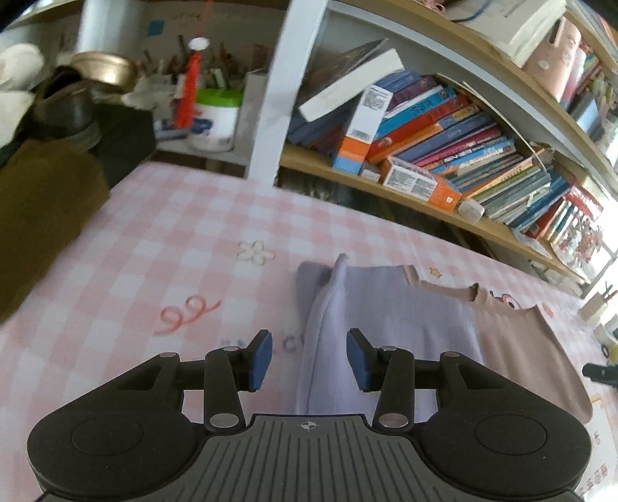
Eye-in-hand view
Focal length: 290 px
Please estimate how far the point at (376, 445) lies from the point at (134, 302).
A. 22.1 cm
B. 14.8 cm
A.
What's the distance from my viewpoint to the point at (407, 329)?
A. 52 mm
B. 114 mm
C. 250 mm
C.
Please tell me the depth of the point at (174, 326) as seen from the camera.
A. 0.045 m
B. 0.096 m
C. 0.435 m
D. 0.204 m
D.
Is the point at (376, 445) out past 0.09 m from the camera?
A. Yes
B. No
B.
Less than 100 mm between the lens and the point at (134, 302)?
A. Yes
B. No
B.
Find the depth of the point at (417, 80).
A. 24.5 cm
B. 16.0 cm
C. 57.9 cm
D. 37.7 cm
D.
